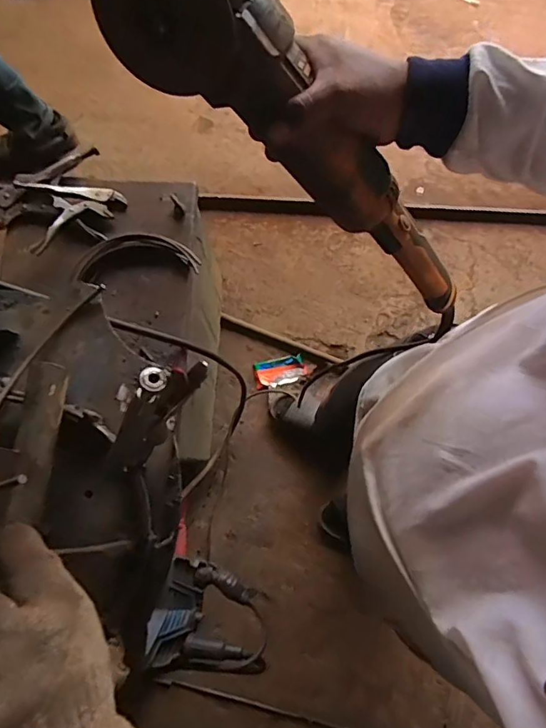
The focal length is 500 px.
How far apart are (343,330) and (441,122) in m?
0.994

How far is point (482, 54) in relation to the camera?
337 mm

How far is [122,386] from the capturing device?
48.7 cm

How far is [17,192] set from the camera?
841mm

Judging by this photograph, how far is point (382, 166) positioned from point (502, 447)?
0.253 m

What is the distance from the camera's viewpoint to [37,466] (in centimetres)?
45.2

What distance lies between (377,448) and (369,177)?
214 mm

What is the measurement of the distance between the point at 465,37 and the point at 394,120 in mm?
1801

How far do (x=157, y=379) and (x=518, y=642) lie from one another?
0.740 feet

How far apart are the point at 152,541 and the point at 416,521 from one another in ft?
0.821

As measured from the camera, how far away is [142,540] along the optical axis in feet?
1.448

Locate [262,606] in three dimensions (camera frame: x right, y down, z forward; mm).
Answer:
(-23, 571, 1203)

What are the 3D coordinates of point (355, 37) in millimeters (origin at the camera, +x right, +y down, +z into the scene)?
(300, -1183, 1749)

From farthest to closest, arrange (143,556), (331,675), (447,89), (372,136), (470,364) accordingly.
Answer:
(331,675) > (143,556) > (372,136) > (447,89) > (470,364)

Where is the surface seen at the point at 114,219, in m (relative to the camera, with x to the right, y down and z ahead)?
(-0.269, -0.247, 0.854)

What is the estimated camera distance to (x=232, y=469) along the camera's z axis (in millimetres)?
1275

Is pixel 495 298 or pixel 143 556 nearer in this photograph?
pixel 143 556

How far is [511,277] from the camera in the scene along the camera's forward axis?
4.417 ft

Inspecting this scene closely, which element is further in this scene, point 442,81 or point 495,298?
point 495,298

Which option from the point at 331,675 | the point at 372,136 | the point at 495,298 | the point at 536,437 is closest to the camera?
the point at 536,437

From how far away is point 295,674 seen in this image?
115.2 centimetres

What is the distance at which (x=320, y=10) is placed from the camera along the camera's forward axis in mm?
1753

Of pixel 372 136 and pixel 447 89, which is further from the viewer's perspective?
pixel 372 136
